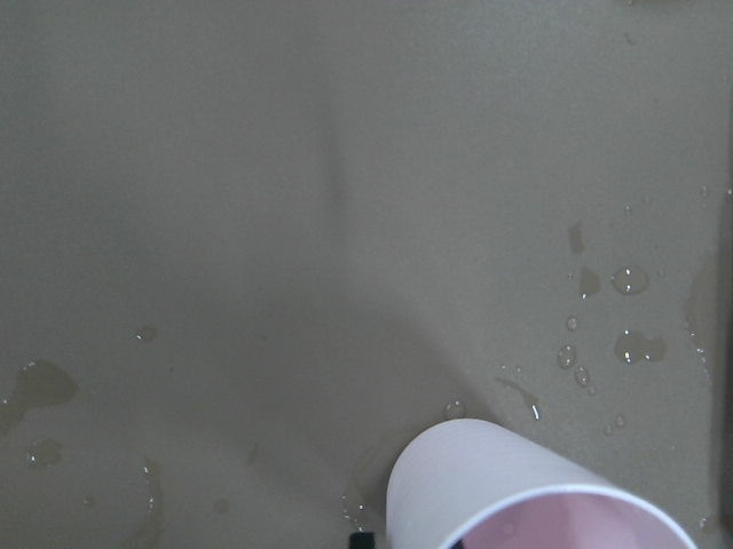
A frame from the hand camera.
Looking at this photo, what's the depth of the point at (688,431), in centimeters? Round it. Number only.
21
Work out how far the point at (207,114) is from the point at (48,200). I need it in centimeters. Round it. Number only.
6
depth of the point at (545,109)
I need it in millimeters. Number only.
198
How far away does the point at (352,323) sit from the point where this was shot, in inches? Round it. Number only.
8
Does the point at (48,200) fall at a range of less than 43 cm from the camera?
yes
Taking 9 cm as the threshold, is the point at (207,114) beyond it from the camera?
yes
